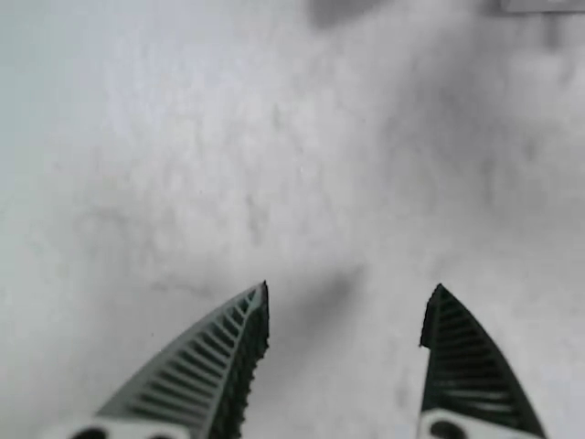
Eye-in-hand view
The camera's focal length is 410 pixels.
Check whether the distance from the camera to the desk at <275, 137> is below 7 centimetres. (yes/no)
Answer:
No.
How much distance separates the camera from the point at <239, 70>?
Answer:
16.9 centimetres.
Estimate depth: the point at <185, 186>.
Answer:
16.7 centimetres.
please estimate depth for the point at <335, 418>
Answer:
14.3 centimetres.
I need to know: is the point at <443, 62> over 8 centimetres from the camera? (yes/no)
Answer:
Yes.
